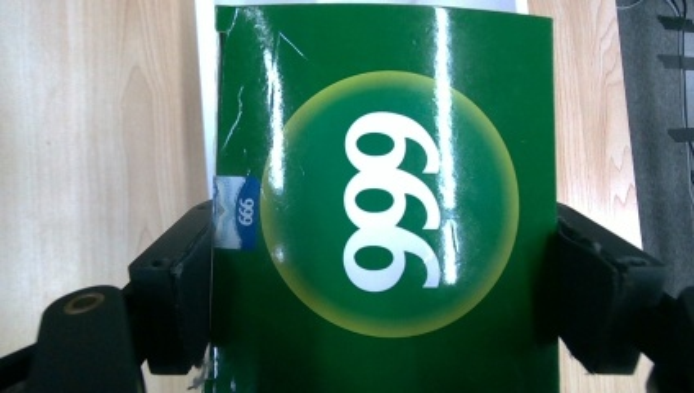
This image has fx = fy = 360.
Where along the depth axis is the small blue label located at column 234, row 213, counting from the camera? Roughly 76 mm.
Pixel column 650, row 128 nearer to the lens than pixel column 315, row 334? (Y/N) N
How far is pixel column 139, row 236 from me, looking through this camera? Roughly 273 mm.
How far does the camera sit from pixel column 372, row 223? Its depth is about 77 mm.
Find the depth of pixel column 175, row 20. The camera is 287 mm from pixel column 175, row 20.
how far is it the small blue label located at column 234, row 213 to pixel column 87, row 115 Around 269 mm.
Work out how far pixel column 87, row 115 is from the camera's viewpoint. Its depth is about 270 mm.
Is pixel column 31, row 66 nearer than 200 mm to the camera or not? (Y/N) N
